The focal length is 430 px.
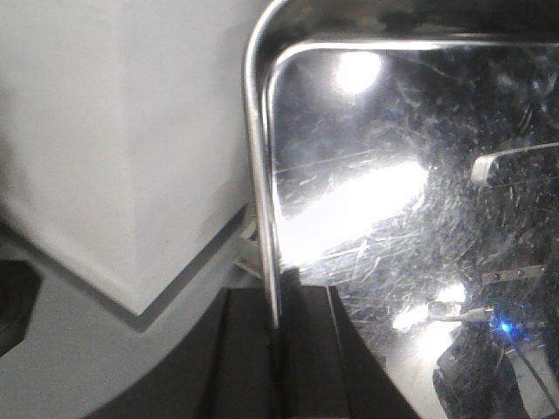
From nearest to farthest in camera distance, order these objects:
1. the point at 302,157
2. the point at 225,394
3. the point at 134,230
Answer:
the point at 225,394 < the point at 302,157 < the point at 134,230

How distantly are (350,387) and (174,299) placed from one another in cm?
117.5

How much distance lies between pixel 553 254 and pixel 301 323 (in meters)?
0.13

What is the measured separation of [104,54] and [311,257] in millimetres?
596

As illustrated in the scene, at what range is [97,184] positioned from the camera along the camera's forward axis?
2.746 feet

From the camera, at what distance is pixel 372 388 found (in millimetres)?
73

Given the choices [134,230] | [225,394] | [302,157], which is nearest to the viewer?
[225,394]

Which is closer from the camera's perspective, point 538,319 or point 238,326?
point 238,326

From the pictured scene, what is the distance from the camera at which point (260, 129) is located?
12.4 centimetres

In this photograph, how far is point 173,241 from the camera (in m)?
1.05

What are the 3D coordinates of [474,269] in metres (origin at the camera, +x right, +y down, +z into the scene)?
(0.076, 0.029, 0.160)

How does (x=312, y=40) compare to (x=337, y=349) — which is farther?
(x=312, y=40)

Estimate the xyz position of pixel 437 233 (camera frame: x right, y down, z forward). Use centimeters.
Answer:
(6.1, 1.6, 15.6)

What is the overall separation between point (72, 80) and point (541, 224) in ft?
2.35

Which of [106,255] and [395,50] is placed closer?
[395,50]

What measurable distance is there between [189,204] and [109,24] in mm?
504

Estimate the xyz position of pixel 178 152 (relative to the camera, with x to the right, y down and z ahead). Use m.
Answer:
(-0.182, -0.077, 0.877)

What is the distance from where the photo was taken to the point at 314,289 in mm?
106

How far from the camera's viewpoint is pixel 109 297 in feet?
3.58

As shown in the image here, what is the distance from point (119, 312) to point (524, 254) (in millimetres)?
1085

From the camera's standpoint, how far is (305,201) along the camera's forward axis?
0.15 metres

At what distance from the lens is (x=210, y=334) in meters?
0.09

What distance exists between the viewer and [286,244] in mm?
143
